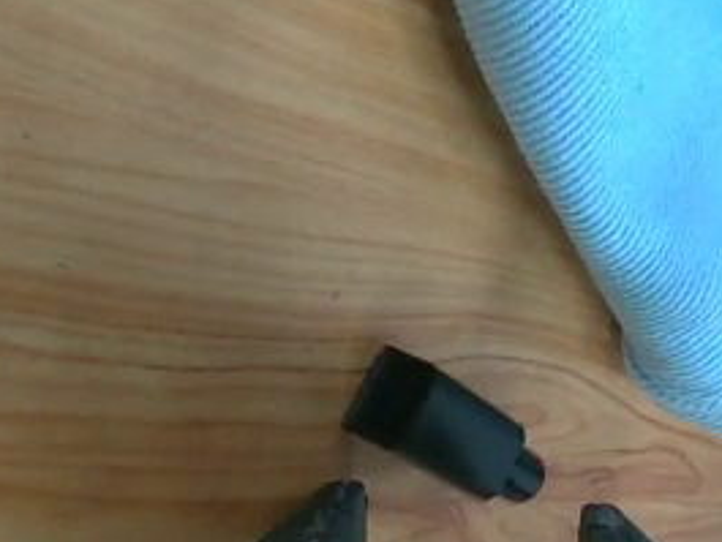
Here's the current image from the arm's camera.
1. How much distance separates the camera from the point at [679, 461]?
20.1 cm
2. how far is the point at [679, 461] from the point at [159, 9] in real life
13.4 cm
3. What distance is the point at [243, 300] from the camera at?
13.2 cm
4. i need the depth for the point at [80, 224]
11.8 cm
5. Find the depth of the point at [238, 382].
13.5 cm
